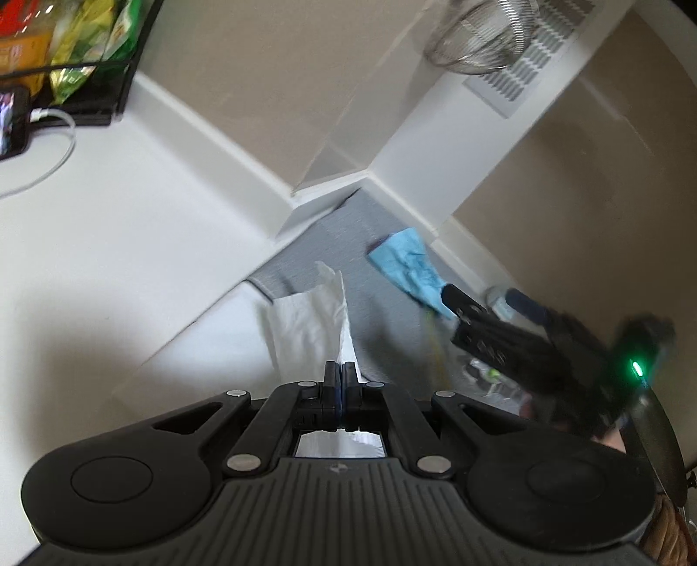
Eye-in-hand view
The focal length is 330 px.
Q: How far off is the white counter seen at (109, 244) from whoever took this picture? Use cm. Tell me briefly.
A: From the lens, the white counter seen at (109, 244) is about 21.7 cm away.
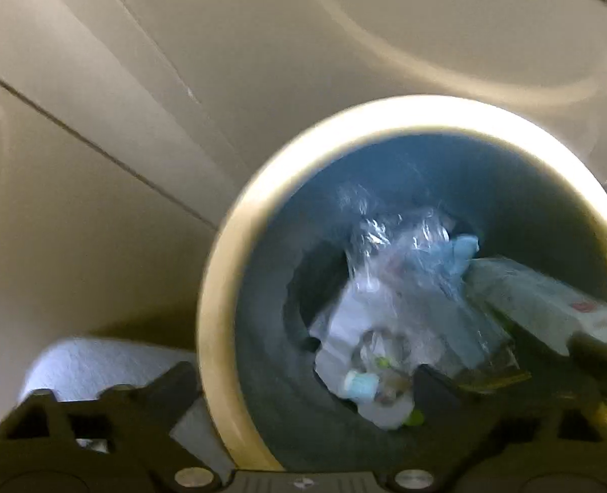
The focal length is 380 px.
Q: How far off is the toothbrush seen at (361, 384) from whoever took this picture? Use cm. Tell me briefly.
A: From the lens, the toothbrush seen at (361, 384) is about 40.7 cm away.
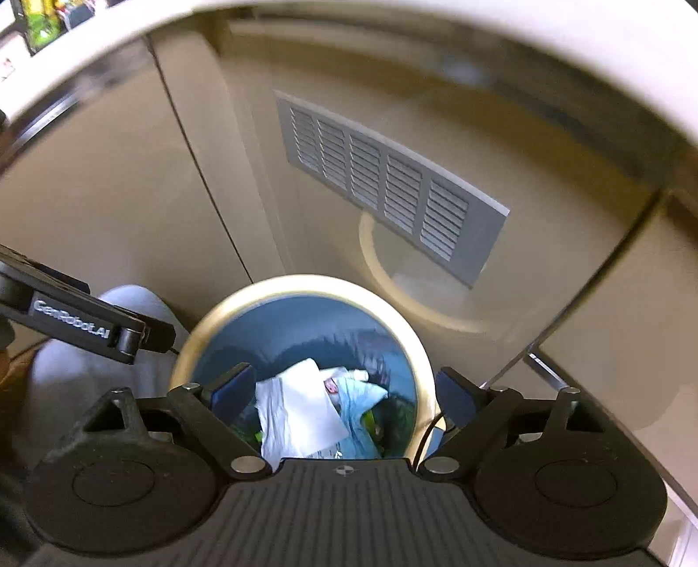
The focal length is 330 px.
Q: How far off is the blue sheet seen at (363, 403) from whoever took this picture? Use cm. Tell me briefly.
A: From the lens, the blue sheet seen at (363, 403) is about 47.2 cm away.
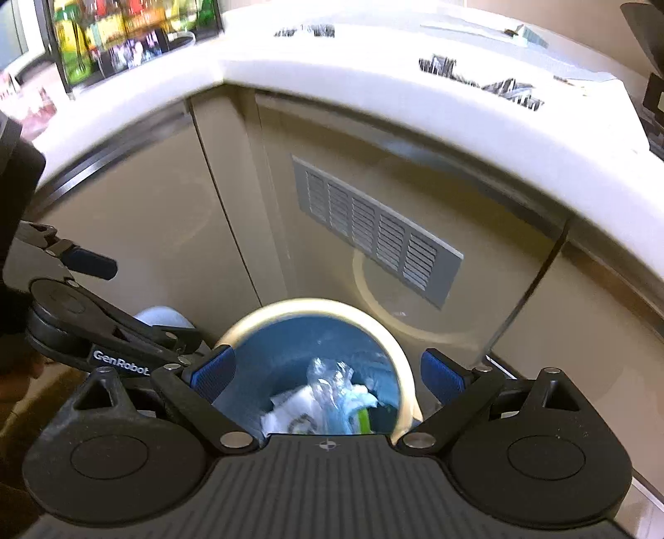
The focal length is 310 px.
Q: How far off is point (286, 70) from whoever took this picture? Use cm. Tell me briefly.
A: From the lens, point (286, 70) is about 23.2 cm away.
